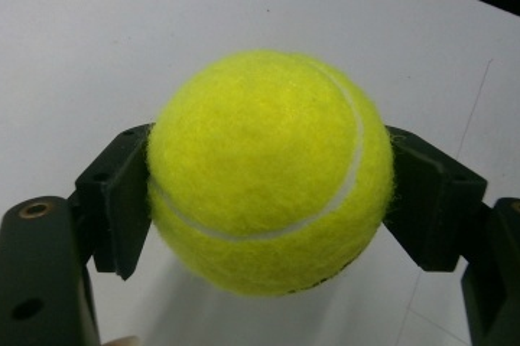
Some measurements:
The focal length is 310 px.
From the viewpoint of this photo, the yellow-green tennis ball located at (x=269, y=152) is 7.5 centimeters away.
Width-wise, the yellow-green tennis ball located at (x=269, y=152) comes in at 6.6 centimeters.
